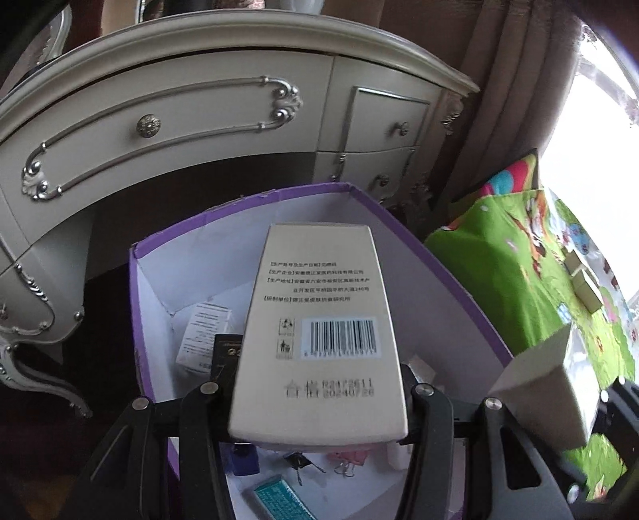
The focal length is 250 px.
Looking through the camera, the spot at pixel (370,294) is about 0.091 meters away.
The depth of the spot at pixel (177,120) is 0.207 meters.
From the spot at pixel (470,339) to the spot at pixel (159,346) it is 0.277 meters.
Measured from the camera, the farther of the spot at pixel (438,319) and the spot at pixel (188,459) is the spot at pixel (438,319).
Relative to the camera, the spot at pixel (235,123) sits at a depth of 0.248 meters.
